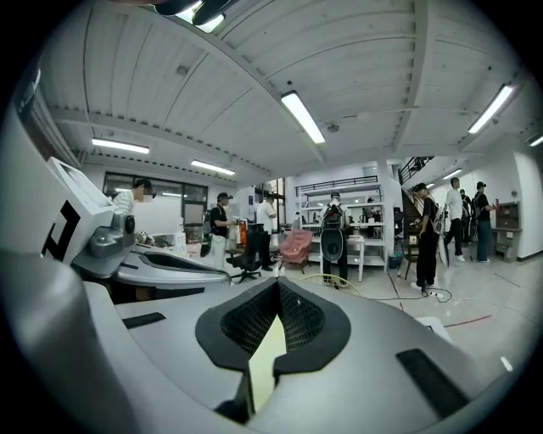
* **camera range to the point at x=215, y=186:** 437.1 cm
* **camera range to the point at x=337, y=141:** 235.2 cm
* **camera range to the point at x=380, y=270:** 215.2 cm
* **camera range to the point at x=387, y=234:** 237.8 cm
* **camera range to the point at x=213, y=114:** 150.3 cm
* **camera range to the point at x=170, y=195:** 328.1 cm
